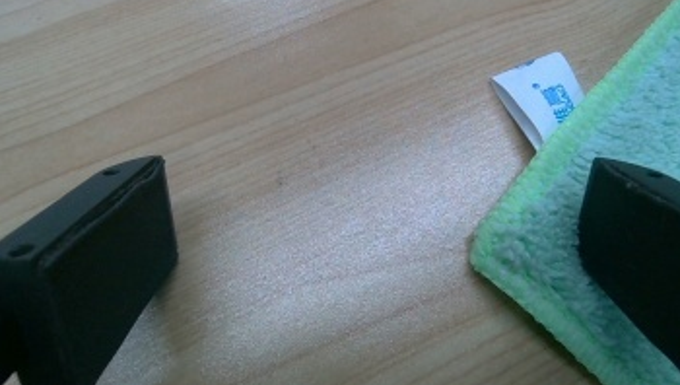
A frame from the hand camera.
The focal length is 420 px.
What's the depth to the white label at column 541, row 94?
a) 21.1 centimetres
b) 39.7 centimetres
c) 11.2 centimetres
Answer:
c
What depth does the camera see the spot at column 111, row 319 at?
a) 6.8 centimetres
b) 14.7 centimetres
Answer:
a
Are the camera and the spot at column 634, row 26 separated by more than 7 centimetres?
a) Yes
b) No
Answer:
a
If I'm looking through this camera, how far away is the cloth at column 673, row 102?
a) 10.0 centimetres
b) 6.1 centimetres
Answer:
a
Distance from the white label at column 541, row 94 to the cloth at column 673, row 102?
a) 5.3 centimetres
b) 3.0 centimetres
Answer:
b
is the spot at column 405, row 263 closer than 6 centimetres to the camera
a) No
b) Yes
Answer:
a
